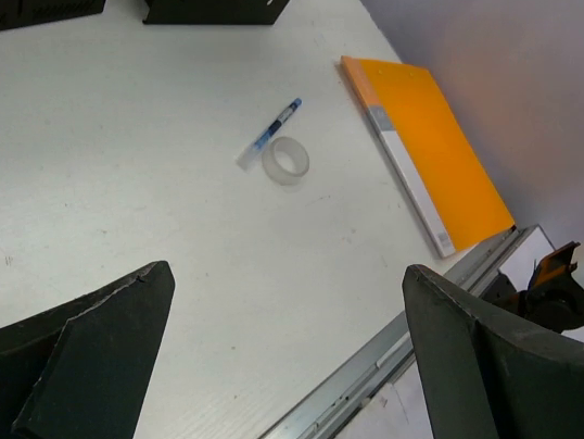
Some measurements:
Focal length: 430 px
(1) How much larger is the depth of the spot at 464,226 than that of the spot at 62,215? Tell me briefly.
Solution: by 27.9 cm
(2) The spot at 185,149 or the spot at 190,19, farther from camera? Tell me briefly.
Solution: That would be the spot at 190,19.
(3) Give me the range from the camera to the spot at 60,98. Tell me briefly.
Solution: 36.5 cm from the camera.
